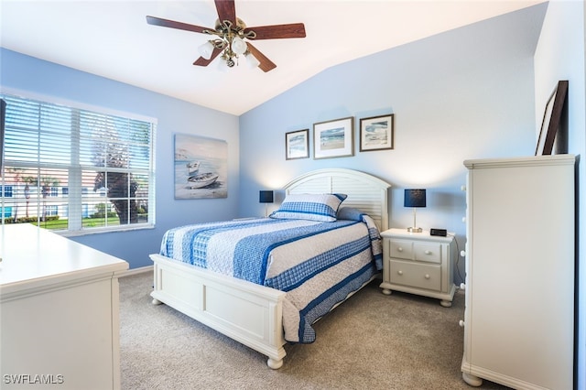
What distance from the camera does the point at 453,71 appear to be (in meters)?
2.97

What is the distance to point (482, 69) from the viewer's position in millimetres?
2818

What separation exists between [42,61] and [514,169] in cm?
437

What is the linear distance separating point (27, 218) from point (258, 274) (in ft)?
9.31

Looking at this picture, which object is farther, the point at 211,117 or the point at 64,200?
the point at 211,117

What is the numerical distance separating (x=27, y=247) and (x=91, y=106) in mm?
2836

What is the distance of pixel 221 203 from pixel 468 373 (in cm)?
400

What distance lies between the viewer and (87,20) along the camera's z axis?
2.42 metres

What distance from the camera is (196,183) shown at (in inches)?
169

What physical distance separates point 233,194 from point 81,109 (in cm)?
247

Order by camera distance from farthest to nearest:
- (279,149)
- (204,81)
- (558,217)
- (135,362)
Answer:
(279,149) → (204,81) → (135,362) → (558,217)

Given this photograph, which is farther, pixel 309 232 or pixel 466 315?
pixel 309 232

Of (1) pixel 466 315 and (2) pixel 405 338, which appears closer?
(1) pixel 466 315

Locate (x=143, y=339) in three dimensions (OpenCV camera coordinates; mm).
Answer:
(-1134, 1093, 2002)

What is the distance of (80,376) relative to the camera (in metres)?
0.79

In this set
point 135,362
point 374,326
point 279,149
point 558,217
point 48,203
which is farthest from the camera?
point 279,149

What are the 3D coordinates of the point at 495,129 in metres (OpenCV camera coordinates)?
(2.11, -0.68, 2.75)

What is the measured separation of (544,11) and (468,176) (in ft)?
7.45

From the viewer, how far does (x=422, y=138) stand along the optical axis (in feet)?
10.3

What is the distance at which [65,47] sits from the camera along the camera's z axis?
8.90 ft

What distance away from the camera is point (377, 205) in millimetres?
3420

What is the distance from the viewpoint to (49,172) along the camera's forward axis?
9.79 feet

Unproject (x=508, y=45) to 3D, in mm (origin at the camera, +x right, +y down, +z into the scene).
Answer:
(2189, -1520, 2682)
